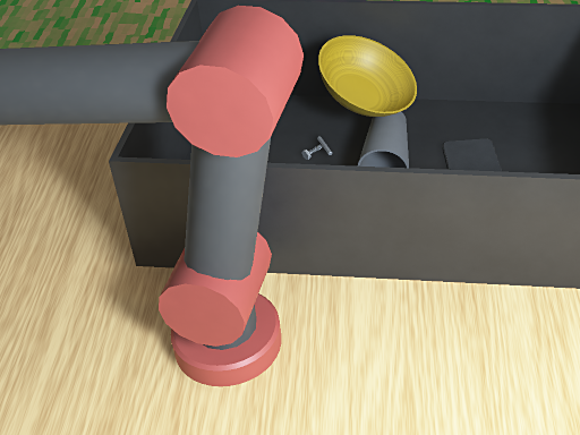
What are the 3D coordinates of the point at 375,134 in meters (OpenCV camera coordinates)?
(0.117, -0.114, 1.199)

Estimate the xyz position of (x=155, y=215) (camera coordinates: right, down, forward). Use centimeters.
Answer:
(-16.1, -0.2, 107.4)

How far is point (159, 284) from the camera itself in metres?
1.111

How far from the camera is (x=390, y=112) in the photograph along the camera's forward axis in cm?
119.2

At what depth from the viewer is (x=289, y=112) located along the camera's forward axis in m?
1.364

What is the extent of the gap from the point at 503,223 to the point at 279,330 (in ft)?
0.928

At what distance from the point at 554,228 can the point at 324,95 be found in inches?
20.27

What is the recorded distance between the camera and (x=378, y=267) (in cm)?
107.5

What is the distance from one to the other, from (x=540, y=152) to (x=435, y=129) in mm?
160

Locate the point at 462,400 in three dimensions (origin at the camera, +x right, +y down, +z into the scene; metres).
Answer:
(0.185, 0.196, 0.943)

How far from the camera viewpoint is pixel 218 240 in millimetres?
863

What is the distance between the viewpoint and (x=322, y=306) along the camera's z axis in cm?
106.1

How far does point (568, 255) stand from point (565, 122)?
34.5 centimetres

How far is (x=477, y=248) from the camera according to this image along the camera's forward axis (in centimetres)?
102.8

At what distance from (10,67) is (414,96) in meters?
0.602

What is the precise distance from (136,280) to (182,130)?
0.404 metres

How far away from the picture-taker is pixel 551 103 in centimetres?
133.0

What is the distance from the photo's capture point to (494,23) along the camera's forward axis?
1.255 meters
